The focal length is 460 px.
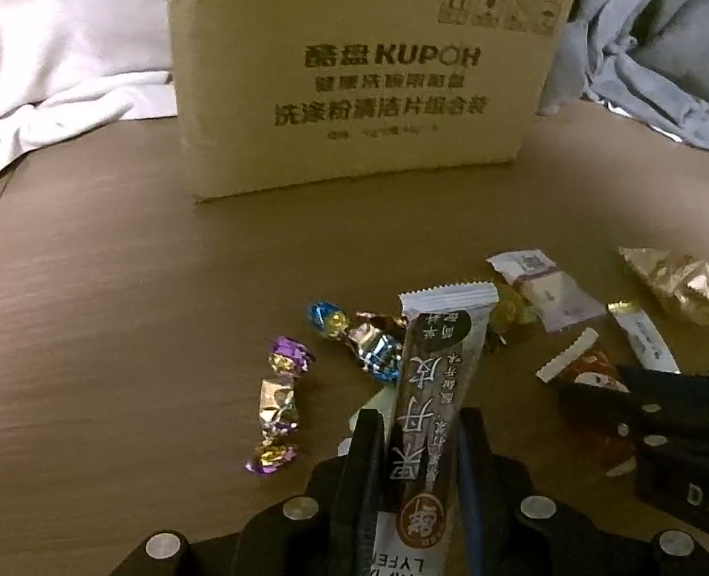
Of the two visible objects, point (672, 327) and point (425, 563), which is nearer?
point (425, 563)

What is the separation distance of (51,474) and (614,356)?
26.6cm

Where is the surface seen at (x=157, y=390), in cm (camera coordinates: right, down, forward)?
(-8.6, 4.2, 17.9)

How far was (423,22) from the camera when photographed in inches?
8.32

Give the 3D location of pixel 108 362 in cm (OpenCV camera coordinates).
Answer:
(-11.5, 3.3, 18.7)

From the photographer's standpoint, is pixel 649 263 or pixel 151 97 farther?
pixel 151 97

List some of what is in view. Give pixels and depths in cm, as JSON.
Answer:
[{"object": "long brown snack bar", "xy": [435, 396], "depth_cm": 11.1}]

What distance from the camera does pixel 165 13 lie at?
0.926 feet

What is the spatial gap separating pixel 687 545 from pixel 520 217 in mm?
242

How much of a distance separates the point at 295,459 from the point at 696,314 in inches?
8.69

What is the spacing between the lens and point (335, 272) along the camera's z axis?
0.230 metres

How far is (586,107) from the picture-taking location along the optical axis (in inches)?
16.80

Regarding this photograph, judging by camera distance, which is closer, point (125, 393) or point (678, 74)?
point (125, 393)

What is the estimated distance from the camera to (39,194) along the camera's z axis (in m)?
0.271

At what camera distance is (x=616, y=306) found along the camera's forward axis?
0.218 m

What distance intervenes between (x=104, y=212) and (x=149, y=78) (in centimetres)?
15.8

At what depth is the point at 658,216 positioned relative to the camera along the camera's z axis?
0.968 ft

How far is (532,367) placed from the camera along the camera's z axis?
0.642 ft
